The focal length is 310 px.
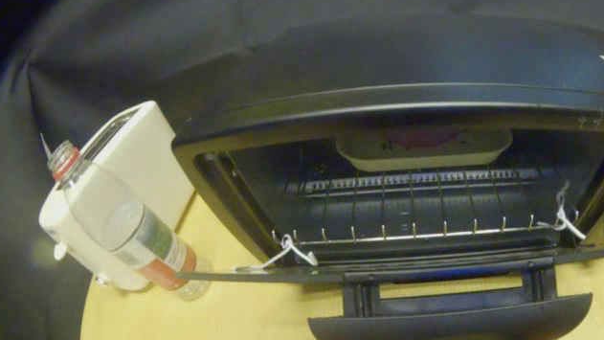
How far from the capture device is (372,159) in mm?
260

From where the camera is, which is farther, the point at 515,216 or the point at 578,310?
the point at 515,216

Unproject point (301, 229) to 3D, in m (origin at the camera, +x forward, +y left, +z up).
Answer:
(0.257, 0.002, -0.056)

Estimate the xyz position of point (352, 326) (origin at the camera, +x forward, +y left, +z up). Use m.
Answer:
(0.087, -0.013, -0.057)

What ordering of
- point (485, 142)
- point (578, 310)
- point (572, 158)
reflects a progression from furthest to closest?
point (485, 142) > point (572, 158) > point (578, 310)

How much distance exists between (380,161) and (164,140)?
30.6 centimetres

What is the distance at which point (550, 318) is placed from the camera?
0.205 ft

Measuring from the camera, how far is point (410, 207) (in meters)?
0.24

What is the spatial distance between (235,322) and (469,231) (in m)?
0.24

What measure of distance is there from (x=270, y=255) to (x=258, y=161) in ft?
0.26

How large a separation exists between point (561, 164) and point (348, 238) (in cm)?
19.9

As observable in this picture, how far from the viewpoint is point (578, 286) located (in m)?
0.16

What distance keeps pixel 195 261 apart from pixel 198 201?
0.386 feet

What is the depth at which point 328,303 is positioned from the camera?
0.25m

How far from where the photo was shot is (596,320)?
5.14 inches

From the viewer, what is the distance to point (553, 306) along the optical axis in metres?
0.06

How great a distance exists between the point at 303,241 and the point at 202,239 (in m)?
0.18

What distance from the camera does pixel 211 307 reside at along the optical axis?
287 millimetres

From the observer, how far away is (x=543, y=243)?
0.575 feet

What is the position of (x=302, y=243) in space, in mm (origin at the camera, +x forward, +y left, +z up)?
(244, 1, -67)

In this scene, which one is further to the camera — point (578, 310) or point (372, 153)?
point (372, 153)

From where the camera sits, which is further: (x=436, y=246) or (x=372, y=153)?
(x=372, y=153)

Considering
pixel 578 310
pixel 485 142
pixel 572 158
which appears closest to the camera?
pixel 578 310
